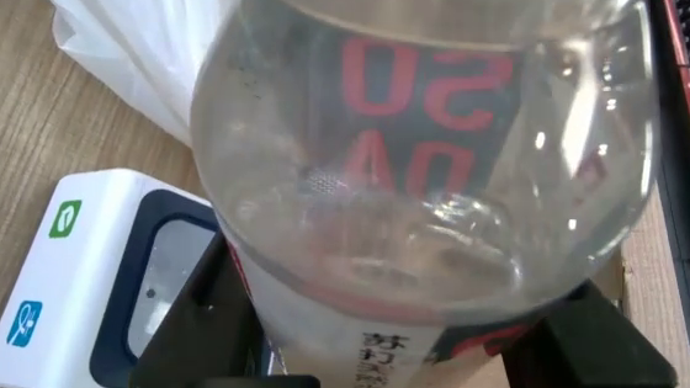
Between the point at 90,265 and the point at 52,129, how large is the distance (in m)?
0.08

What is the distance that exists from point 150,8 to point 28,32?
56mm

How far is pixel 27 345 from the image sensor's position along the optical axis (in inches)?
5.88

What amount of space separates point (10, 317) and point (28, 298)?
0.01 m

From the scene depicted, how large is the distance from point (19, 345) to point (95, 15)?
0.494 ft

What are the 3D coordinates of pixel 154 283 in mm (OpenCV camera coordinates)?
(-83, 39, 170)

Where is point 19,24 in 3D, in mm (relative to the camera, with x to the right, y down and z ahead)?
(-148, -77, 178)

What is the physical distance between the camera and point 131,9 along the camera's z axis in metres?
0.19

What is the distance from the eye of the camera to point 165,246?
176 millimetres

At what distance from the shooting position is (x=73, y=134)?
0.651ft

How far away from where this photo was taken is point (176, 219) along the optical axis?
0.600 ft

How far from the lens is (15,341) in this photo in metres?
0.15

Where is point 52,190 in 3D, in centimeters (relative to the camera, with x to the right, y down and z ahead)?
(-14.3, -0.2, 19.0)

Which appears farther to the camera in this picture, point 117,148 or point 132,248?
point 117,148

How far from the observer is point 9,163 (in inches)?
6.98

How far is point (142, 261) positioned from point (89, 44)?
113 mm

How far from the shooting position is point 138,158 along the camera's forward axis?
0.23 meters

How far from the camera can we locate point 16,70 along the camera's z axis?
0.18 meters

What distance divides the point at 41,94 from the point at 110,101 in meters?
0.03
